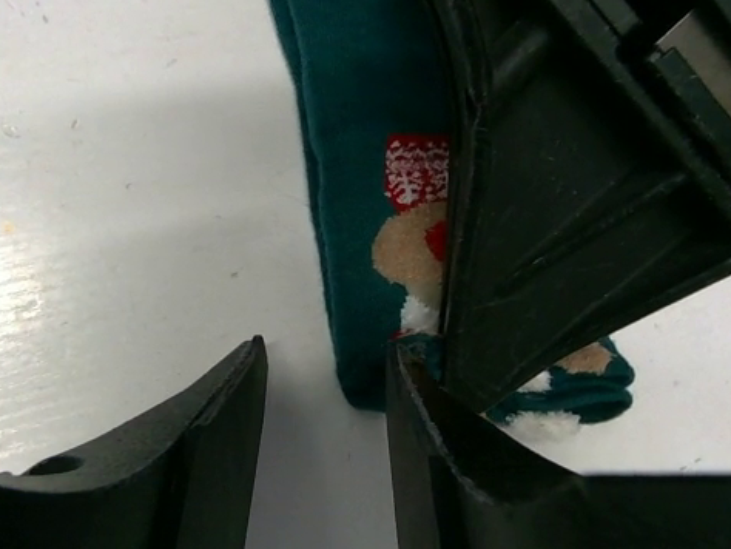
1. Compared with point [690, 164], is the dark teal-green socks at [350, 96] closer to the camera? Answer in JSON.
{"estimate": false}
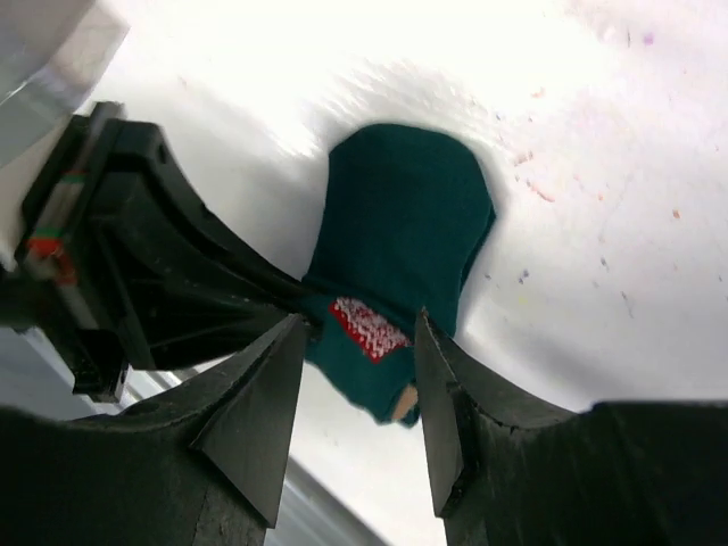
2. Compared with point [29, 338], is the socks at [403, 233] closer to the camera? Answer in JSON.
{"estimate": true}
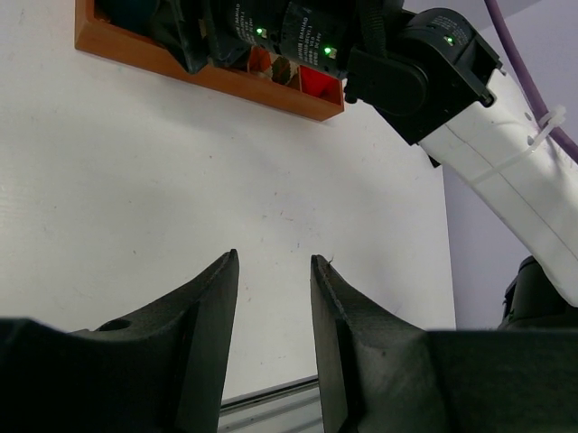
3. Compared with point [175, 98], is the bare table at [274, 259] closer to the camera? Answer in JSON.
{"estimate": false}
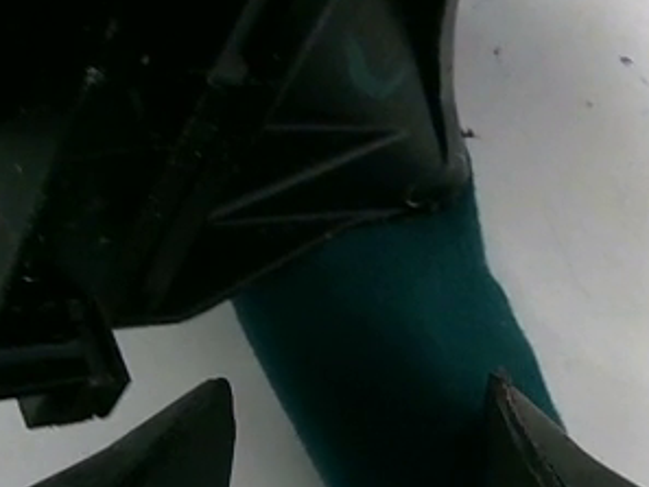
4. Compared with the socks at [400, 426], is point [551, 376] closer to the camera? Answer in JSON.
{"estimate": false}
